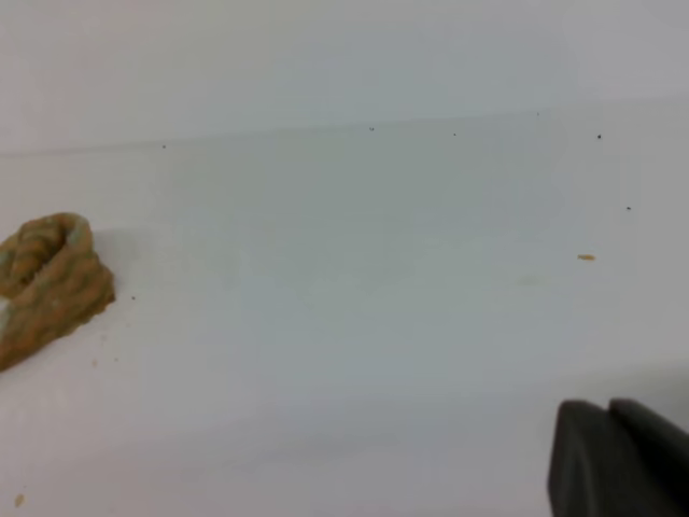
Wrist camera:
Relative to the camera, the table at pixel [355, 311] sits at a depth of 0.39 meters.
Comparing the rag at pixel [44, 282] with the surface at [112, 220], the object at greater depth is the surface at [112, 220].
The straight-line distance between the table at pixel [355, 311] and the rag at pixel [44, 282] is 0.19 meters.
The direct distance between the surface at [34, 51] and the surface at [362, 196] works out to 0.30 meters.
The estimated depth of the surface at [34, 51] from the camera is 0.54 meters.
